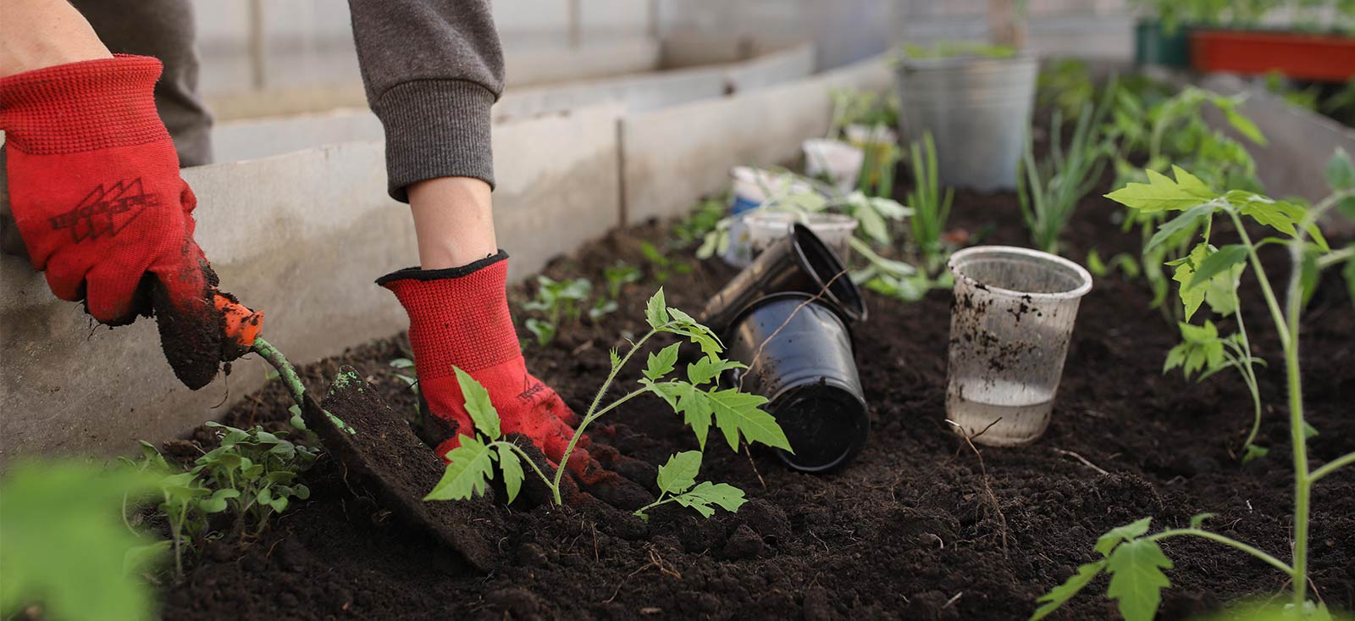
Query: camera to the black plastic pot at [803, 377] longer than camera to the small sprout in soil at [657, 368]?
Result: yes
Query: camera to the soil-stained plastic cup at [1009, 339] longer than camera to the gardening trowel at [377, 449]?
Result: yes
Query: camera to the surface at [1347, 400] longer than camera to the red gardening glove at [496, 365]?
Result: yes
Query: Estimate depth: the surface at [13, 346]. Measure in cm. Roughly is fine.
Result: 72 cm
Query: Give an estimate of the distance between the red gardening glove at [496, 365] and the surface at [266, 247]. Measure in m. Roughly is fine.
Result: 0.21 m
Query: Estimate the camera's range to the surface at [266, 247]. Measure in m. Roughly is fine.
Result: 0.89 m
